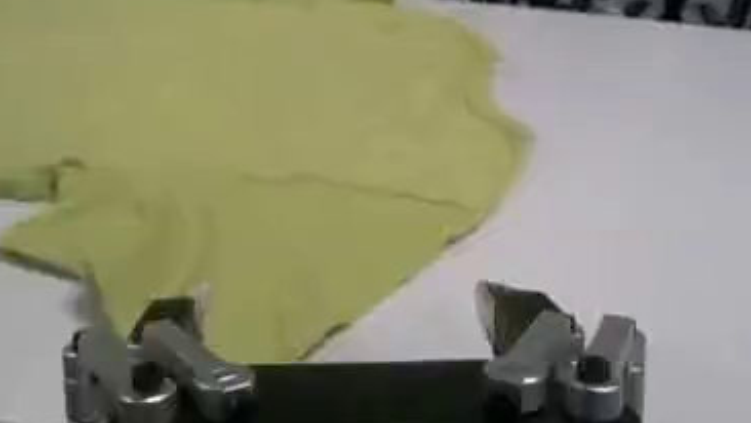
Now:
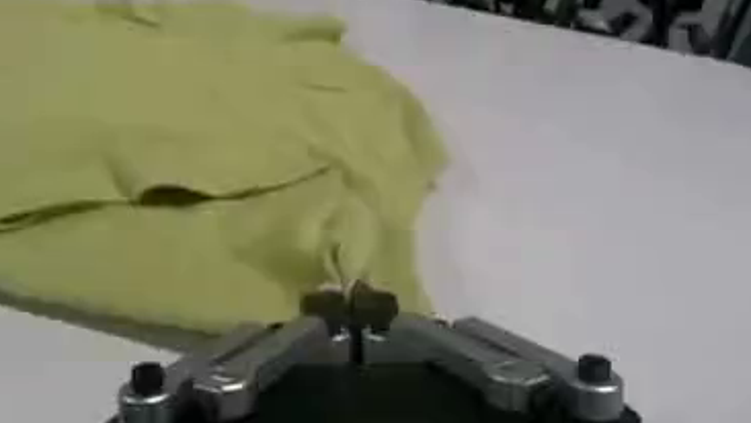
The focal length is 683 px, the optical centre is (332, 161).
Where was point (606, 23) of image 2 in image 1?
[620, 10]
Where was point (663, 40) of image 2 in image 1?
[681, 19]
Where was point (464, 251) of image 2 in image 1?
[554, 203]
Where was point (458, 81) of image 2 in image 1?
[510, 66]
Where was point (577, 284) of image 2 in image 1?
[657, 222]
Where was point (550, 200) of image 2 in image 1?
[617, 157]
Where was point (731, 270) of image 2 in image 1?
out of view
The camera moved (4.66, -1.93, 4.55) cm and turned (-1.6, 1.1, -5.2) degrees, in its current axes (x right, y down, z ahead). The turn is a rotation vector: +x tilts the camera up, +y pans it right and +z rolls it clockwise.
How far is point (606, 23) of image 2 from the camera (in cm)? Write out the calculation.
Same point in image 1: (620, 10)
Lens distortion: small
Without the rotation = (620, 10) rotated by (1.6, -1.1, 5.2) degrees = (620, 17)
Shift in x = 620 - 606 = 14 px
Pixels from centre = 620 - 332 = 288 px
Depth = (focal length * move right - pixels from centre * move ahead) / shift = (683 * 4.66 - 288 * 4.55) / 14 = (3182.78 - 1310.4) / 14 = 1872.38 / 14 = 133.7 cm
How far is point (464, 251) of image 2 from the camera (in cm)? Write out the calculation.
Same point in image 1: (554, 203)
Lens distortion: small
Without the rotation = (554, 203) rotated by (1.6, -1.1, 5.2) degrees = (535, 203)
Shift in x = 535 - 464 = 71 px
Pixels from centre = 535 - 332 = 203 px
Depth = (focal length * move right - pixels from centre * move ahead) / shift = (683 * 4.66 - 203 * 4.55) / 71 = (3182.78 - 923.65) / 71 = 2259.13 / 71 = 31.8 cm
